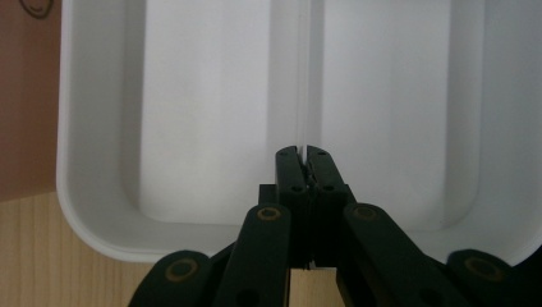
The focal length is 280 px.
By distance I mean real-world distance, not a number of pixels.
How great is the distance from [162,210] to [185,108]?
0.224ft

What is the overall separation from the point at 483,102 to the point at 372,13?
0.091 m

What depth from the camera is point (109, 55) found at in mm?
162

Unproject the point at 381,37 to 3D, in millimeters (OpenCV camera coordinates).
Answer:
(71, -75, 178)

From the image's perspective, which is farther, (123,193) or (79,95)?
(123,193)

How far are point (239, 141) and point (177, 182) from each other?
0.160 feet

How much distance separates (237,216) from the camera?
0.586 ft

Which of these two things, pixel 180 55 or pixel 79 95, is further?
pixel 180 55

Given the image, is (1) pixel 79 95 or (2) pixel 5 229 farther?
(2) pixel 5 229

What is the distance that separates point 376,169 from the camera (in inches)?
7.00

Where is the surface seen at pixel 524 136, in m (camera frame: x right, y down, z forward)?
(0.139, -0.010, 0.151)

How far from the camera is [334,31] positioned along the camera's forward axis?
7.03 inches

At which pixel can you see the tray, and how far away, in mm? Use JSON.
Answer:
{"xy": [205, 115], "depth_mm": 181}

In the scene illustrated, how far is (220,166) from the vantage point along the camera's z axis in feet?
0.592

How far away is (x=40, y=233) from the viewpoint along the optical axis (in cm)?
19.7

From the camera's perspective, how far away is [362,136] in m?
0.178

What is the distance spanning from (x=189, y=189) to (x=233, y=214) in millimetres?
32

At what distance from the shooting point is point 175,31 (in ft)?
0.598
